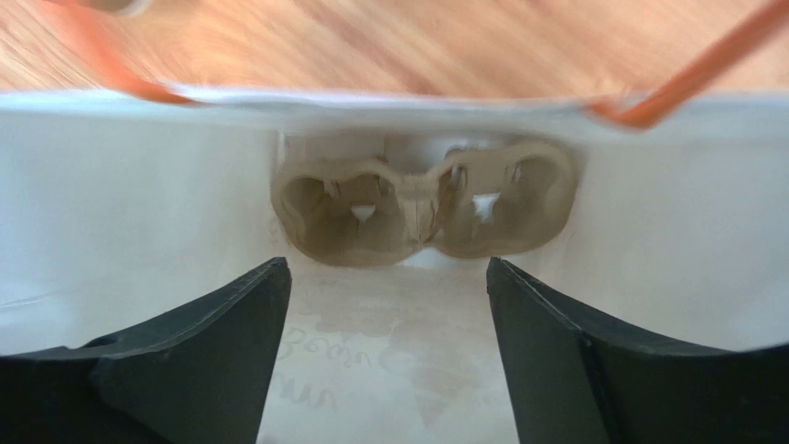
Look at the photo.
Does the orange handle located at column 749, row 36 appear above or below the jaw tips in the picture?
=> The orange handle located at column 749, row 36 appears above the jaw tips in the picture.
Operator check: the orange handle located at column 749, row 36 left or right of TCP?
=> Right, as far as I can tell.
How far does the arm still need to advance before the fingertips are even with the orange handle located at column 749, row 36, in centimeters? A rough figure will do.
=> Something like 21cm.
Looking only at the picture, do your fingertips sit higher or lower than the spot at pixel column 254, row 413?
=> In the picture, the fingertips appear higher than the spot at pixel column 254, row 413.
